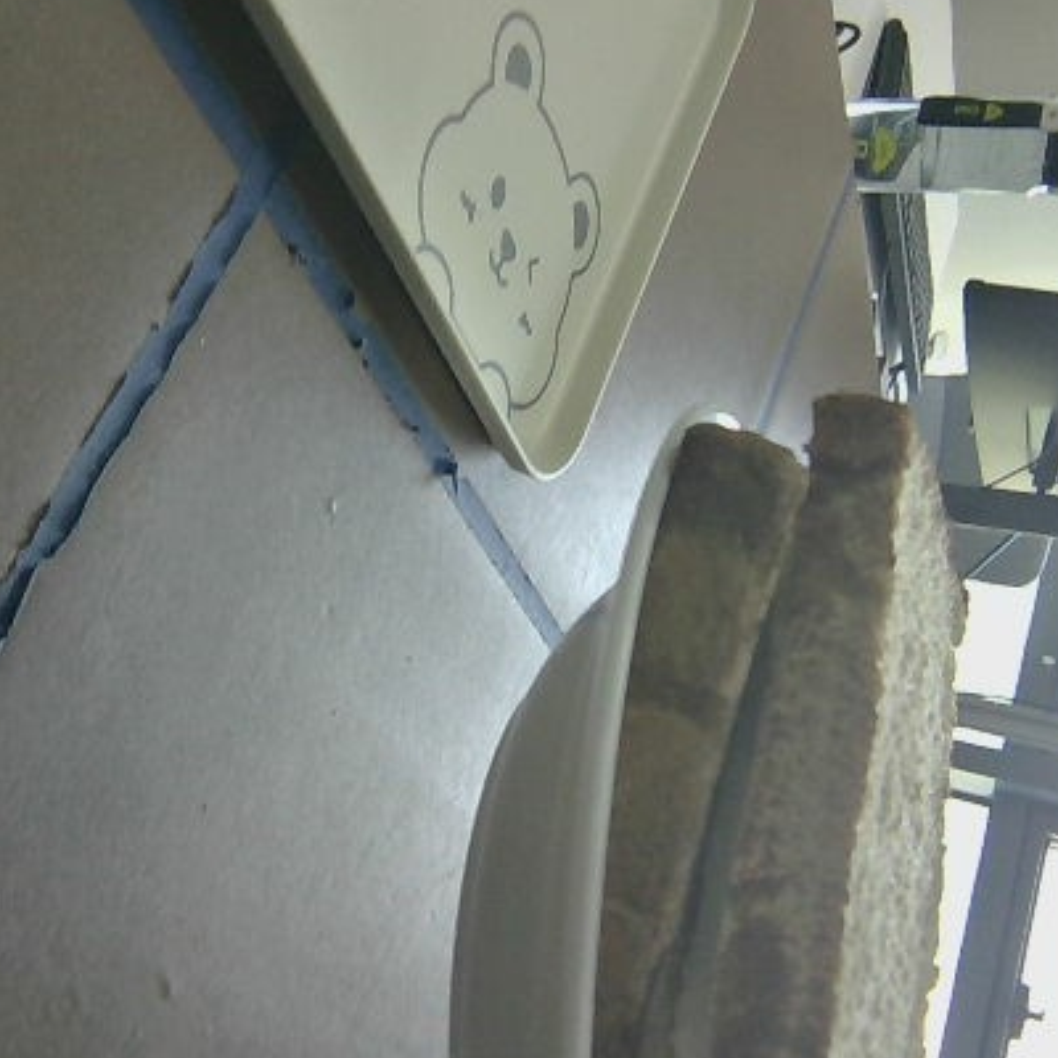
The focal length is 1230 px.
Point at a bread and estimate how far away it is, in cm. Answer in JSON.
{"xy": [736, 488], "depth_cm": 17.9}
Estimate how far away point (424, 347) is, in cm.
35.5
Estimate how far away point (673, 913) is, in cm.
15.3
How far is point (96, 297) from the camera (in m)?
0.246
